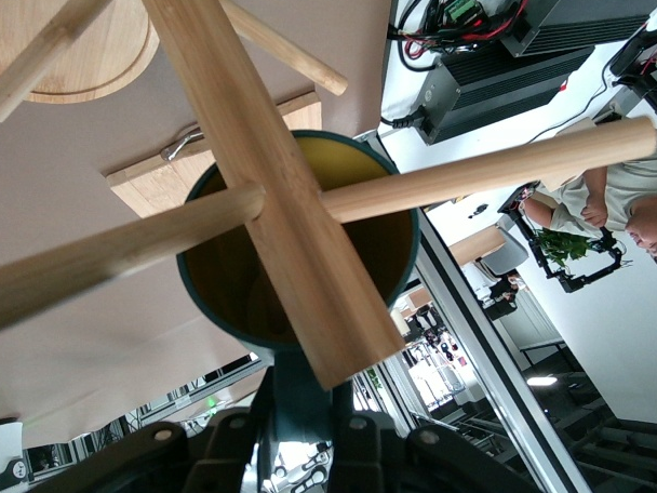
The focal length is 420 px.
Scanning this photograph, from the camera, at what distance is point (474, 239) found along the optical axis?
1778 mm

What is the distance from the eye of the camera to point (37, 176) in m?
0.390

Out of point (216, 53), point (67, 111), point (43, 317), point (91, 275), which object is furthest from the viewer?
point (43, 317)

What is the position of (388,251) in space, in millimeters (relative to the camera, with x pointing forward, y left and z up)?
(157, -22, -2)

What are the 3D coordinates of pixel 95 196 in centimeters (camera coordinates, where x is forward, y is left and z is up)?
(45.1, 25.0, 5.4)

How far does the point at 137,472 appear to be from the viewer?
0.098m

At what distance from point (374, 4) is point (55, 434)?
62.41 inches

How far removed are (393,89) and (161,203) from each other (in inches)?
12.95

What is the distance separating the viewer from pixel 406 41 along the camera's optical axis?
0.455 meters

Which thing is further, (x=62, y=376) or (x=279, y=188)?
(x=62, y=376)

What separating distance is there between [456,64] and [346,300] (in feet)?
1.681

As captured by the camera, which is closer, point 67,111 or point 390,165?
point 390,165

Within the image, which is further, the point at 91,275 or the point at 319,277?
the point at 319,277

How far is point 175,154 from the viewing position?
0.436 metres

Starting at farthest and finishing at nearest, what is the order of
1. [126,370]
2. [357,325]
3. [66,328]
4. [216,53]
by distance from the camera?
1. [126,370]
2. [66,328]
3. [216,53]
4. [357,325]

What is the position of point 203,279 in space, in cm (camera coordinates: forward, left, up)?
(14.1, 4.2, -1.1)

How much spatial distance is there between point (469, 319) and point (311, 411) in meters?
0.426

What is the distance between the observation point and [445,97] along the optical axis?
54.5 cm

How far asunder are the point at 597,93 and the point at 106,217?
1.025 metres

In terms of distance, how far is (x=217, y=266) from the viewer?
6.08 inches

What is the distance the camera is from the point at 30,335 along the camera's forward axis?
2.187 feet

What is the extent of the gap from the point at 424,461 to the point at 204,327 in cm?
105.7

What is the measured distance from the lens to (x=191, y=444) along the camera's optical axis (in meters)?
0.115
